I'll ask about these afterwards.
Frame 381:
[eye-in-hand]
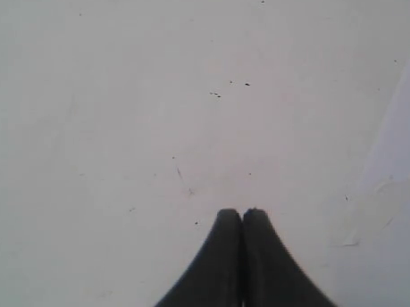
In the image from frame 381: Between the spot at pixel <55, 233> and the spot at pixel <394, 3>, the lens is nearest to the spot at pixel <55, 233>.
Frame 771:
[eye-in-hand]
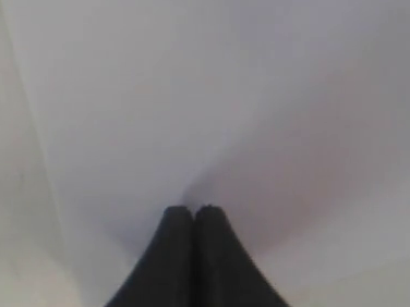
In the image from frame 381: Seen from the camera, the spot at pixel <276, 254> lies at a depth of 9.2 cm.
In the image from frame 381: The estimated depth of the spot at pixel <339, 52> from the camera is 32.0 cm.
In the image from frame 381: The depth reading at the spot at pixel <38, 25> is 40.4 cm.
